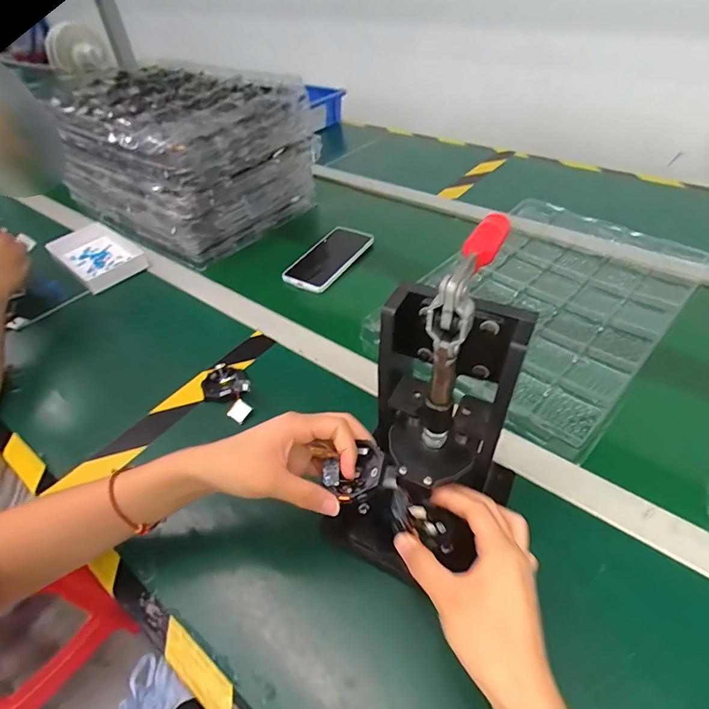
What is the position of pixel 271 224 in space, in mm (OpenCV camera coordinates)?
(-156, -244, 807)

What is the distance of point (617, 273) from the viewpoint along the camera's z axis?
2.106ft

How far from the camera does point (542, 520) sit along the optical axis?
14.59 inches

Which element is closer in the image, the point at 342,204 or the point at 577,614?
the point at 577,614

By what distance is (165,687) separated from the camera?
48.0 cm

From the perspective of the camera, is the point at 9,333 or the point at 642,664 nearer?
the point at 642,664

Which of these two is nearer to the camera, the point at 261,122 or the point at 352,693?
the point at 352,693

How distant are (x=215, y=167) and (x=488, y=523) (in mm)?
637

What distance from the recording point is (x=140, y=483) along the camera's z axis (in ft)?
1.079

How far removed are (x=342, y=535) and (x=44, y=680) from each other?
893 millimetres

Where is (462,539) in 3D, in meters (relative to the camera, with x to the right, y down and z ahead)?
(0.083, 0.142, 0.329)

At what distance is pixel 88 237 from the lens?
77.6cm

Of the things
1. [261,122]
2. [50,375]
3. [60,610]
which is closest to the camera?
[50,375]

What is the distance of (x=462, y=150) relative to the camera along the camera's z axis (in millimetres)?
1129

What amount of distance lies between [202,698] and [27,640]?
3.477 feet

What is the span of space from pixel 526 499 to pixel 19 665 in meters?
1.255

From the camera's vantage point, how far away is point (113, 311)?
0.661 meters

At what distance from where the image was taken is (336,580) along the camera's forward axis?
1.165 ft

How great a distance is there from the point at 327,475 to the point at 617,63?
6.087 feet

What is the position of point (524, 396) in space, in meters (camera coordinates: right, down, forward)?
(0.194, 0.048, 0.488)

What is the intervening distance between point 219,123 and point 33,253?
1.142ft

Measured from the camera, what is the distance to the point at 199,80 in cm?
88.8

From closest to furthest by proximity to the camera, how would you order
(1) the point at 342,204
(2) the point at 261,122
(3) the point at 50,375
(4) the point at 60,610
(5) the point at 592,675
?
1. (5) the point at 592,675
2. (3) the point at 50,375
3. (2) the point at 261,122
4. (1) the point at 342,204
5. (4) the point at 60,610
